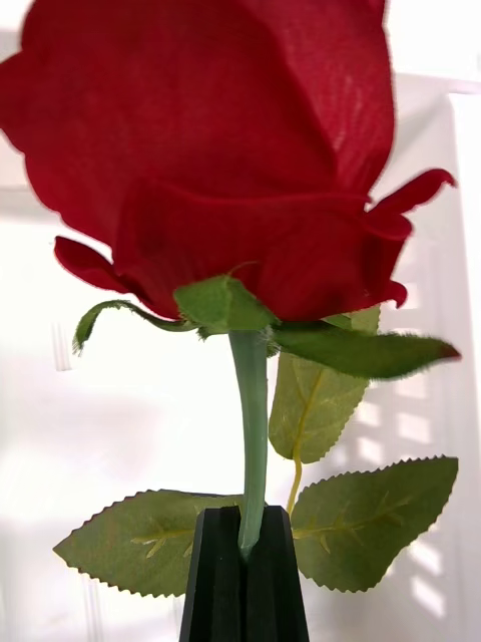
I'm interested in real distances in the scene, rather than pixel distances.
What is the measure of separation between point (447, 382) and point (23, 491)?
9.59 inches

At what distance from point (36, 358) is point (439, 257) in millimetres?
226

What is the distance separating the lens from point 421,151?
202mm

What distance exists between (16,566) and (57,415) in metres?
0.09

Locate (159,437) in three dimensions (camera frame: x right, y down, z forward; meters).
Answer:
(-0.047, 0.071, 0.242)

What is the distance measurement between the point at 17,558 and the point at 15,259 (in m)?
0.17

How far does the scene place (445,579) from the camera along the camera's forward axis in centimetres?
21.6

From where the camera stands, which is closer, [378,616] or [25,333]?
[25,333]

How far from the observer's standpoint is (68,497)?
0.23m

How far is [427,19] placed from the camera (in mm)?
306

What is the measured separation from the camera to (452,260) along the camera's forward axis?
19.8 cm

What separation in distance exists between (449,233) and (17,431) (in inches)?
10.08

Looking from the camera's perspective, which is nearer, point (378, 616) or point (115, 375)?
point (115, 375)

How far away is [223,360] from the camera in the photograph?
25.5cm

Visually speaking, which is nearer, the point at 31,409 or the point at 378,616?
the point at 31,409

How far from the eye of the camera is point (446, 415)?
0.21m

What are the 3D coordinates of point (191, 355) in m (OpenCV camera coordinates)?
(-0.027, 0.021, 0.248)

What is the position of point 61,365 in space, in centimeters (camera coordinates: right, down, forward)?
(-10.0, 2.5, 22.7)

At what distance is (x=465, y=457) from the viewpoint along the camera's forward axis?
8.06 inches

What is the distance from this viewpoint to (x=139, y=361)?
239 millimetres

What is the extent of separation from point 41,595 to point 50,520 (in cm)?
4.3
